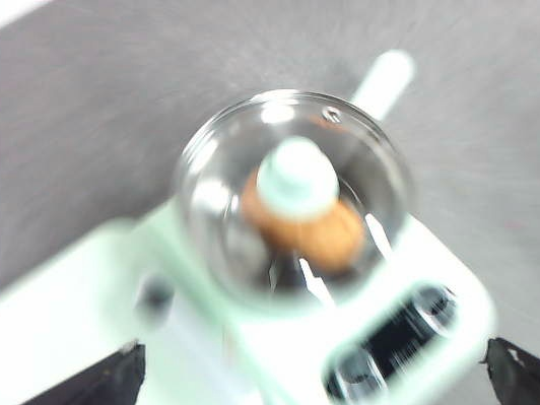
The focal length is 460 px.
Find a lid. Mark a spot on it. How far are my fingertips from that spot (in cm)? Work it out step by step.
Where the fingertips would meet: pixel (320, 354), depth: about 12.3 cm
Lid: pixel (292, 182), depth: about 26.7 cm
Forward = object depth - fingertip depth = 26.7 - 12.3 = 14.4 cm
Right of the fingertips: about -1.5 cm
Down from the fingertips: about -6.6 cm
Total distance = sqrt(forward^2 + right^2 + down^2) = sqrt(14.4^2 + (-1.5)^2 + (-6.6)^2) = 15.9 cm
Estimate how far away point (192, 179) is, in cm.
30.8
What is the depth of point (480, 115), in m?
0.50
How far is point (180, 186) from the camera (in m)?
0.30
